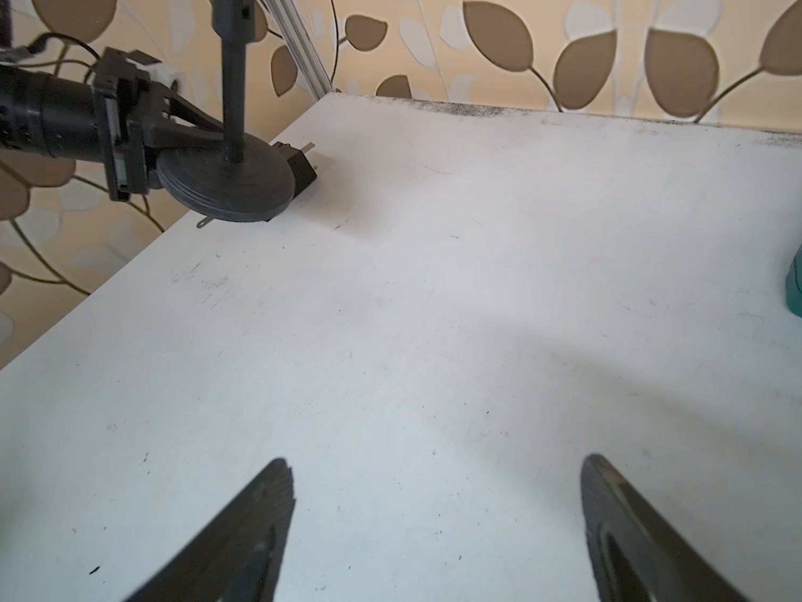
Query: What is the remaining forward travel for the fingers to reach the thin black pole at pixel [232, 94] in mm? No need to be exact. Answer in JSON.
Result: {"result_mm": 260}
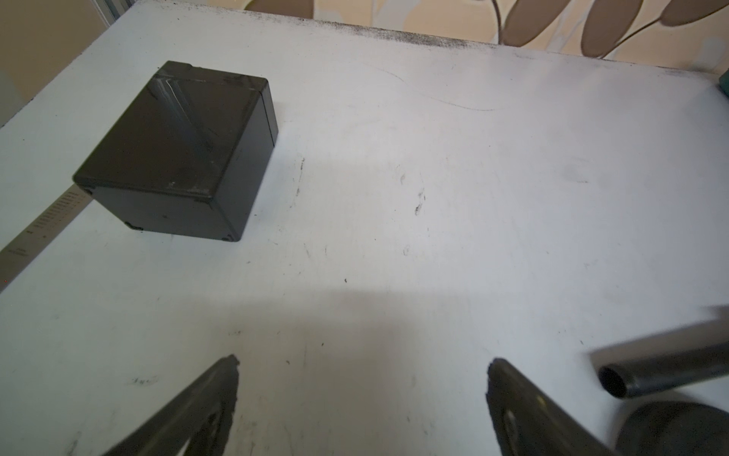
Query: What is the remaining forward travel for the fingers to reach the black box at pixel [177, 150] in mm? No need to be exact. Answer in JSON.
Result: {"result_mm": 83}
